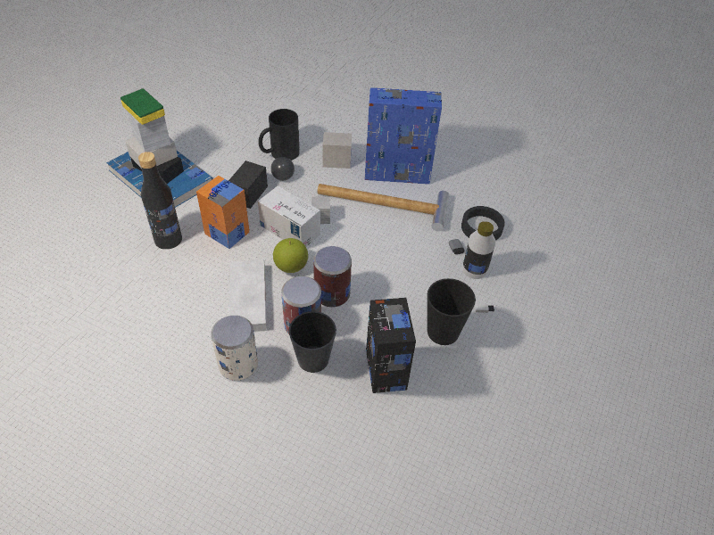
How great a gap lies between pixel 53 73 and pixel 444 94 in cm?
109.8

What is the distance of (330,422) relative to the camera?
1.15 metres

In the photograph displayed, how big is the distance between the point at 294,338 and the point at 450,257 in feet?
1.37

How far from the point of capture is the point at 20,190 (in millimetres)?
1509

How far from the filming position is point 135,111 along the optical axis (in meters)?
1.37

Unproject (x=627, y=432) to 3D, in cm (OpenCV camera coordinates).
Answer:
(48.3, 29.4, 115.8)

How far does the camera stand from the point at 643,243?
1467 mm

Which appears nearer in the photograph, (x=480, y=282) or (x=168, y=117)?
(x=480, y=282)

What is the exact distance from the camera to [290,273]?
54.05 inches

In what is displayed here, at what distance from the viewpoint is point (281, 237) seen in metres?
1.43

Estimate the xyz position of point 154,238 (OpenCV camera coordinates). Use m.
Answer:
(-0.432, -0.062, 1.389)

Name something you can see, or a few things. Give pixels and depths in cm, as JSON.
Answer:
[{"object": "can", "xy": [333, 275], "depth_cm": 123.7}, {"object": "box", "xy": [223, 211], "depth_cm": 132.7}, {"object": "sponge", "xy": [143, 106], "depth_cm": 138.1}]

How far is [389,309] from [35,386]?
65.6 centimetres

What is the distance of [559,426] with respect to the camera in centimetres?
116.0

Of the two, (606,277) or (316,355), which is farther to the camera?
(606,277)

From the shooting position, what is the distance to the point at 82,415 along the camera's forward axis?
114.2 cm

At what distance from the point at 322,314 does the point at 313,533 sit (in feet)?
1.22

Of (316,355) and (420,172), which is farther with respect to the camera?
(420,172)
